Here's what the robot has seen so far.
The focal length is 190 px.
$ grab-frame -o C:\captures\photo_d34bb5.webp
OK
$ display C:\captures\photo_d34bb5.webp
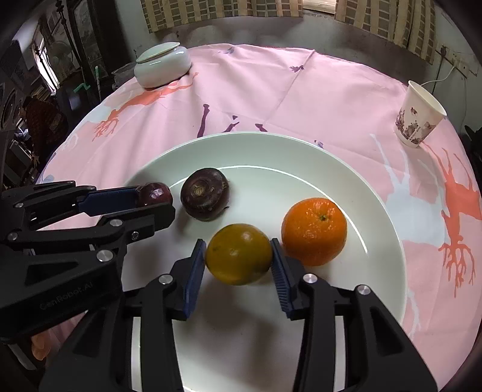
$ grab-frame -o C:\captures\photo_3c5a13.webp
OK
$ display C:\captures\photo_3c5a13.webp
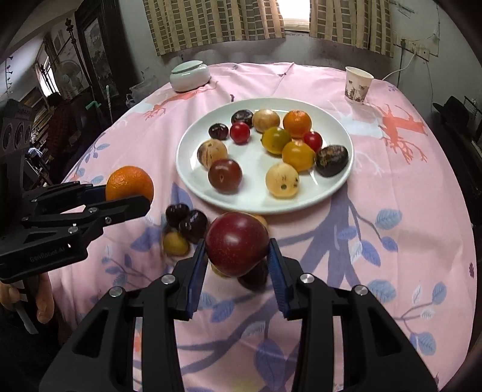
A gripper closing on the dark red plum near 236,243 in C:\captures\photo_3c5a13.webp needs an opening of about 3.8 cm.
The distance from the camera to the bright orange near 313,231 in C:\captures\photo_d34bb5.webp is 10.2 cm.
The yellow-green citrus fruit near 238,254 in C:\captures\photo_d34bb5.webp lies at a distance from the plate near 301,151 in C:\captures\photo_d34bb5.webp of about 10.2 cm.
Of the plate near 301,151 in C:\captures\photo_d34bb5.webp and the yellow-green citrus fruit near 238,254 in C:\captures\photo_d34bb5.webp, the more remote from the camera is the plate.
